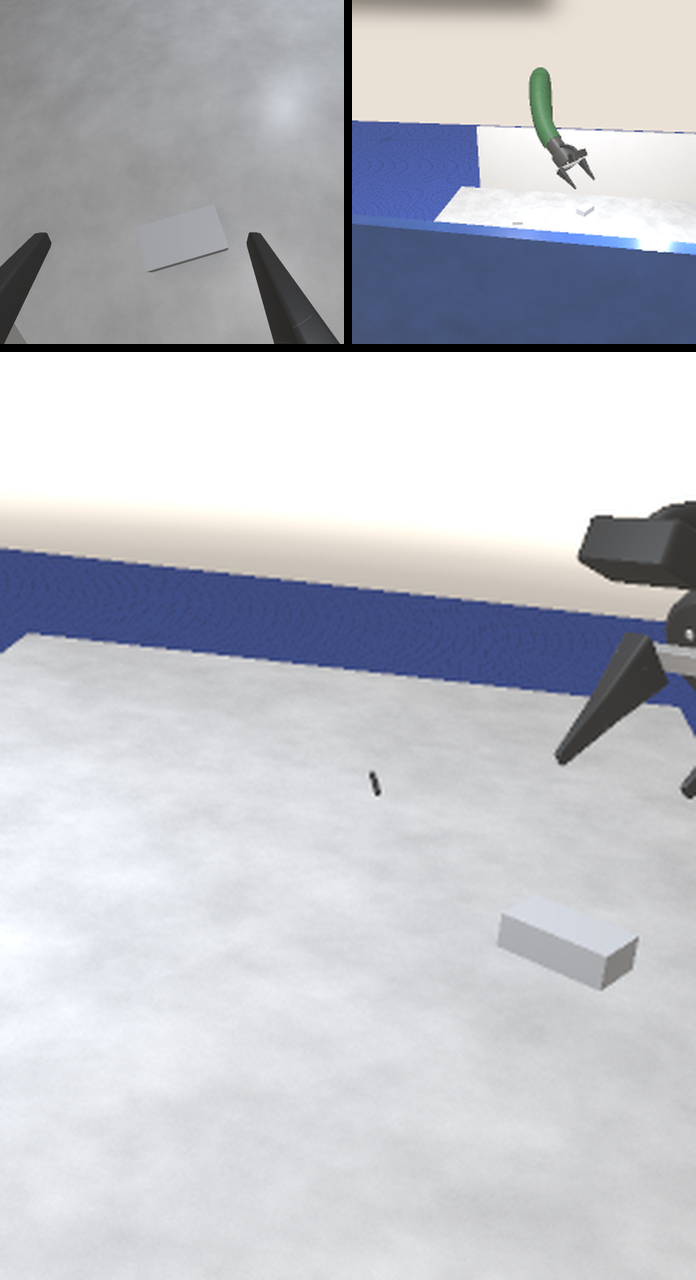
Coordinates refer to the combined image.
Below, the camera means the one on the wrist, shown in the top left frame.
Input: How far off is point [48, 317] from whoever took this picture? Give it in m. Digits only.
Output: 0.171
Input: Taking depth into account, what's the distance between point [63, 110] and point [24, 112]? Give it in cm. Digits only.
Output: 4.9
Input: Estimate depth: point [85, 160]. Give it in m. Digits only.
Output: 0.226
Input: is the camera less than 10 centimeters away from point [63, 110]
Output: No
